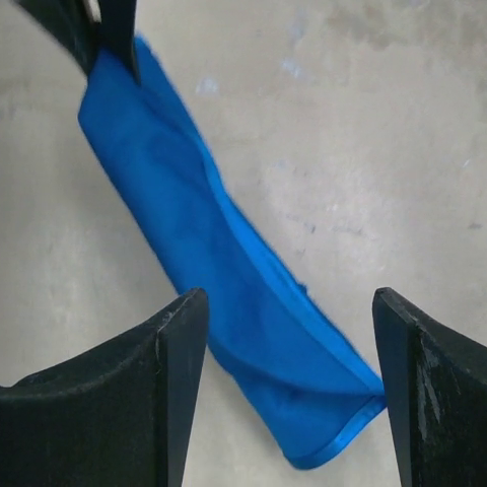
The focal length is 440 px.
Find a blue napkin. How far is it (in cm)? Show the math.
Location: (205, 228)
Endpoints: (91, 73), (348, 441)
Apparent span = √((348 − 91)² + (441 − 73)²) = 449 px
Physical span ≈ 22.9 cm
Depth = focal length × physical span ÷ apparent span = 440 × 22.9 ÷ 449 = 22.4 cm
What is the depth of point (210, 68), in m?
0.348
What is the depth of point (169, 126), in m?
0.228
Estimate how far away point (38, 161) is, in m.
0.309
